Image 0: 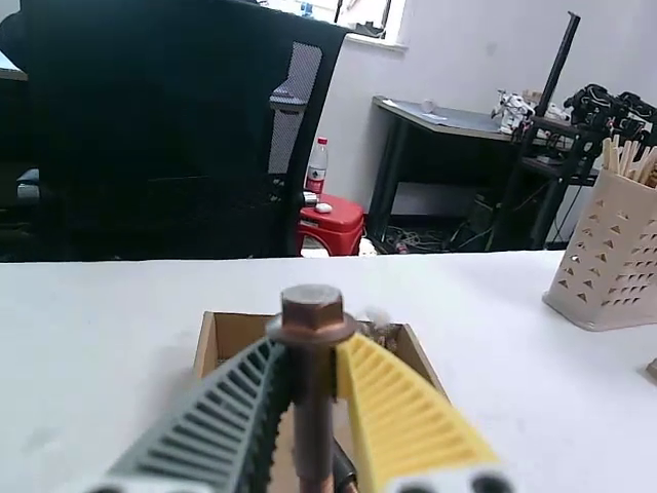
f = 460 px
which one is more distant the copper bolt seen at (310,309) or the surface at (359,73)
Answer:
The surface at (359,73) is deeper.
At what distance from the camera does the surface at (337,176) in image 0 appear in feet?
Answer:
Estimated at 8 feet.
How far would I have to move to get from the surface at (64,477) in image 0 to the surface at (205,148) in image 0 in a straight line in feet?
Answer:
Approximately 2 feet.
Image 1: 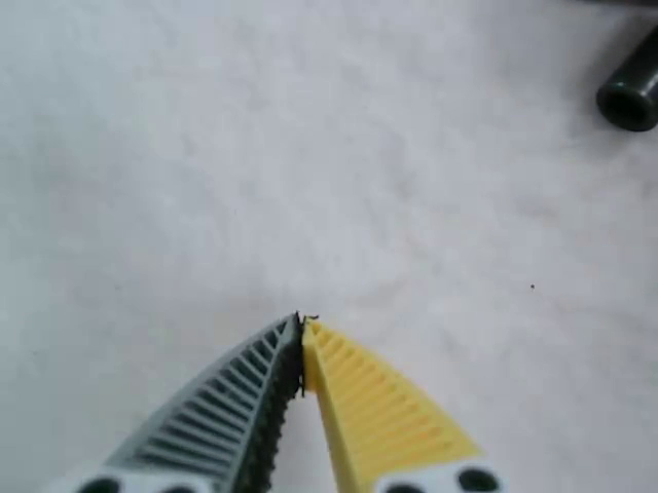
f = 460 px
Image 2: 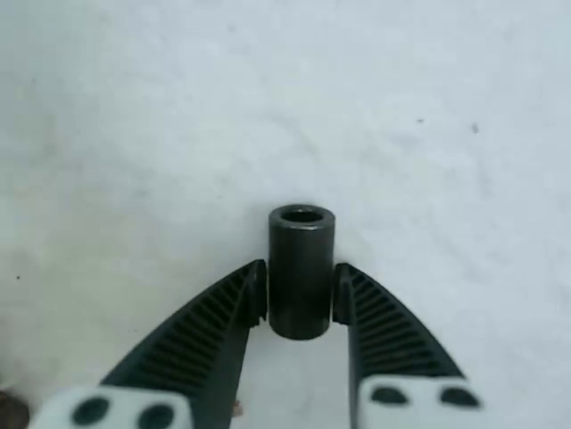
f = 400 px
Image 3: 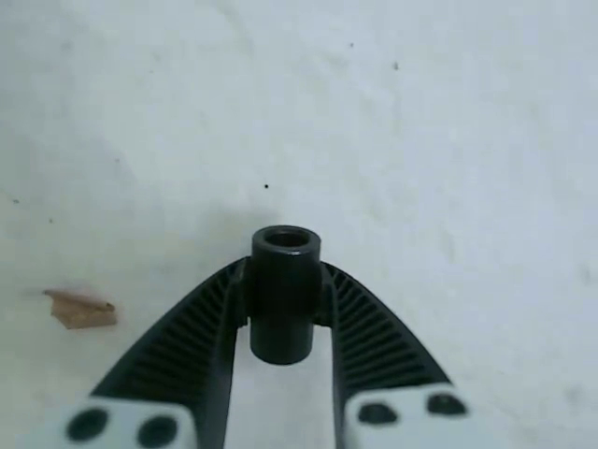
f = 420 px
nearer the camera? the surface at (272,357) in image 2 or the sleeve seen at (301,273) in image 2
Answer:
The sleeve seen at (301,273) in image 2, I think.
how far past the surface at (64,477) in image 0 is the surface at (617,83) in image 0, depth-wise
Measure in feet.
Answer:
by 8 feet
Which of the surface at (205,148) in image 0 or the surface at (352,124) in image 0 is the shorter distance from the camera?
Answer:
the surface at (205,148) in image 0
